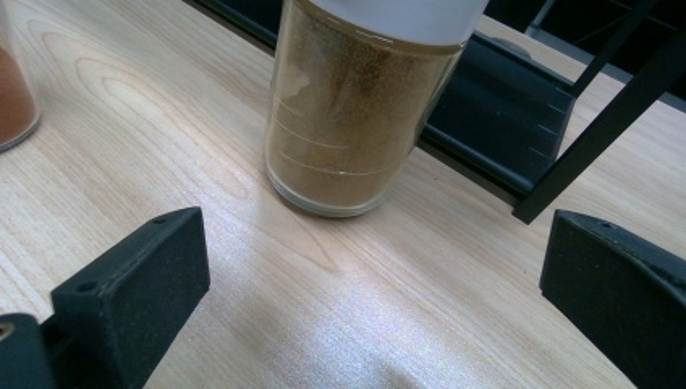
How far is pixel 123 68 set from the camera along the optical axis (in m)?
0.138

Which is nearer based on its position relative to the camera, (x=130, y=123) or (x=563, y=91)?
(x=130, y=123)

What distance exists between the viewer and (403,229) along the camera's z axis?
12.0 centimetres

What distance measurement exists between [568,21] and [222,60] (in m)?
1.419

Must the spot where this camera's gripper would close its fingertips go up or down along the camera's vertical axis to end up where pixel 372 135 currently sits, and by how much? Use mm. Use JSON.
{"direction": "up", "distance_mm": 21}

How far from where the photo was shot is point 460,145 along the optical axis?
0.144 m

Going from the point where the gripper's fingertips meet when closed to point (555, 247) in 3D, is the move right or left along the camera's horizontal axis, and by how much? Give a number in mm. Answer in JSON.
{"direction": "right", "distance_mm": 33}

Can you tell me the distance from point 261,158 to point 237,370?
0.070m

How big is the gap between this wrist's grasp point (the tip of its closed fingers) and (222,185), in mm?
48

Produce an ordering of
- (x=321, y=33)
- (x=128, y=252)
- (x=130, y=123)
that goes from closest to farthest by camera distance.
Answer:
(x=128, y=252), (x=321, y=33), (x=130, y=123)

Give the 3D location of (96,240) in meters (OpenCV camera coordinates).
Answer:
(-0.063, 0.012, 0.090)

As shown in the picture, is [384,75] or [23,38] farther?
[23,38]

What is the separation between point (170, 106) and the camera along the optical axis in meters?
0.131

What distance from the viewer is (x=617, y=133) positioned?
0.361 feet

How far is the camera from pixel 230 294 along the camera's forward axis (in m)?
0.090

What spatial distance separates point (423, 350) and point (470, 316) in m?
0.020

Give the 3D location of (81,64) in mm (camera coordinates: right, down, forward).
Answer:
(-100, -50, 133)

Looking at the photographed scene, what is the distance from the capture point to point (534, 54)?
11.72 inches

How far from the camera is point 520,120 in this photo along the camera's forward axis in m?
0.175

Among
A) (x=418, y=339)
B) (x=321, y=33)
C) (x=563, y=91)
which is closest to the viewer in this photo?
(x=321, y=33)

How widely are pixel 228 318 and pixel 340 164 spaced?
1.87 inches

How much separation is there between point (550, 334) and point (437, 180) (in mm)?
65

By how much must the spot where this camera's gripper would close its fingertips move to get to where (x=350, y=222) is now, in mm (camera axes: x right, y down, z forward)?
(-6, 3, 3)

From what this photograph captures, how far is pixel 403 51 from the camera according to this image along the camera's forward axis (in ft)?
0.229

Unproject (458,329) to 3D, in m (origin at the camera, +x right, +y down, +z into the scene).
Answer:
(0.033, 0.039, 0.100)

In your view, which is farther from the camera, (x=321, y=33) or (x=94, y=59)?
(x=94, y=59)

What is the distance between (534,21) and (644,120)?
4.034ft
